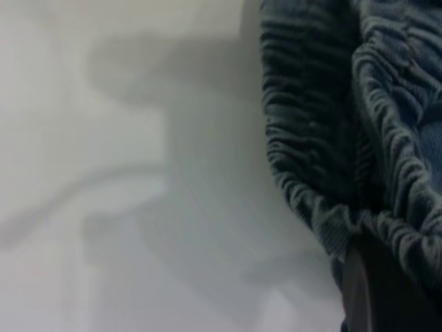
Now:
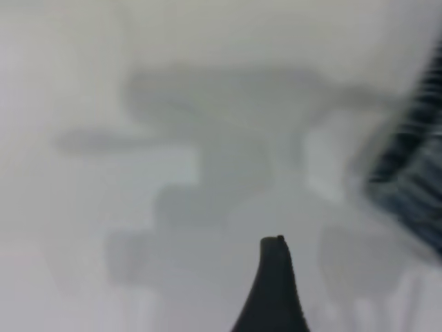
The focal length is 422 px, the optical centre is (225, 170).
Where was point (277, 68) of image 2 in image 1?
out of view
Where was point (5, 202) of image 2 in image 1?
out of view
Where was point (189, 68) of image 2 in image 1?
out of view
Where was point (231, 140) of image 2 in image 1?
out of view
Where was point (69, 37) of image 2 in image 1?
out of view
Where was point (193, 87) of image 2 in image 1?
out of view
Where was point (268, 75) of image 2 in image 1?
out of view
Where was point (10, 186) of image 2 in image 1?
out of view
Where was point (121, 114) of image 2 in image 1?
out of view
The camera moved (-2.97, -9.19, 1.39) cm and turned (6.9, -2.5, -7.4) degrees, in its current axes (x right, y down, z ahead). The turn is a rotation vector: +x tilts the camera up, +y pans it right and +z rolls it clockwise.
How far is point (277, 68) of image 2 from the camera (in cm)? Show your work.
Match in image 1: out of view, so can't triangulate
Estimated depth ≈ 29.0 cm
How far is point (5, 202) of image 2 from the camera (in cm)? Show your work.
Match in image 1: out of view, so can't triangulate
Estimated depth ≈ 26.5 cm
